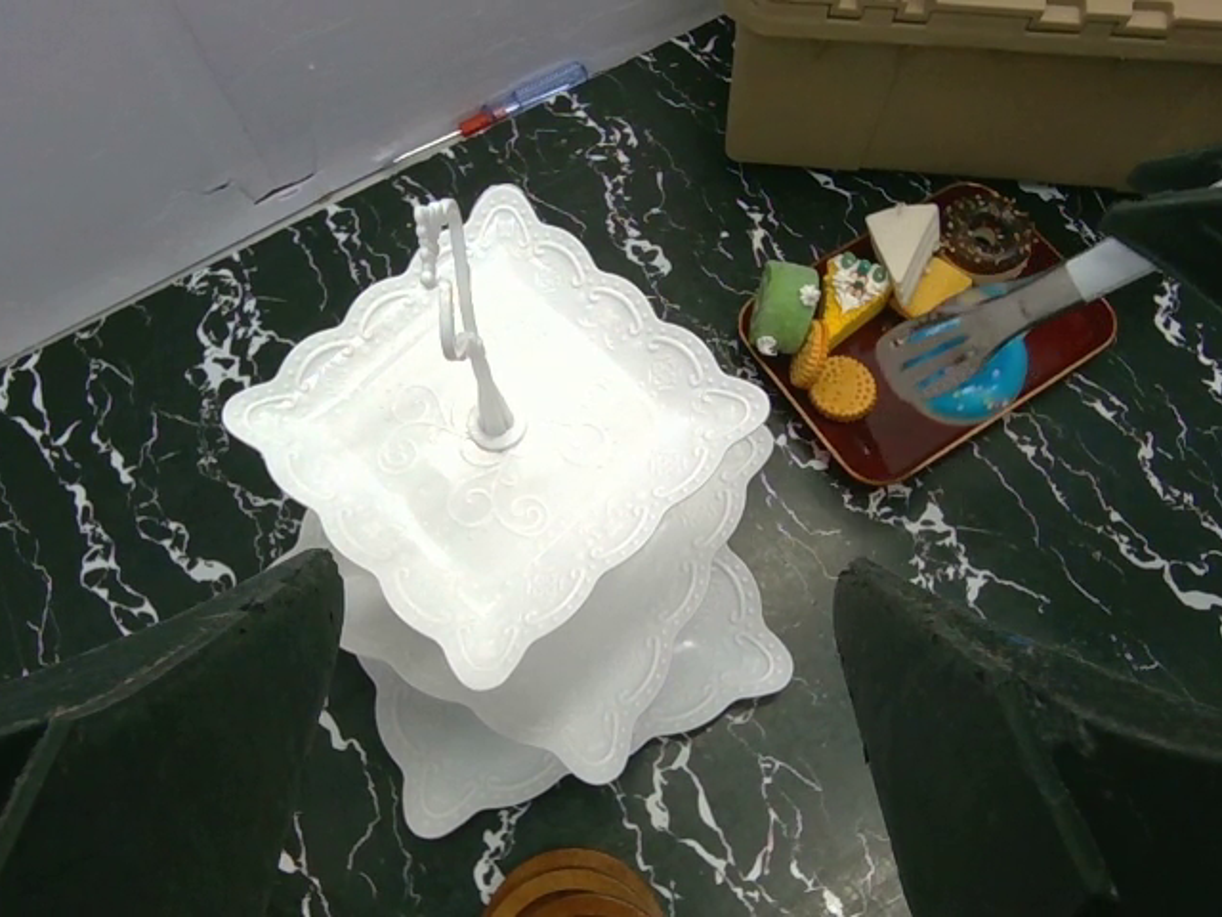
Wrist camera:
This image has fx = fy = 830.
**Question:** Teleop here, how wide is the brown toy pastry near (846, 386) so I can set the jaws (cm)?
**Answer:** 4.2 cm

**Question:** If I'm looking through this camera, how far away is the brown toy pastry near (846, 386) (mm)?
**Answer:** 574 mm

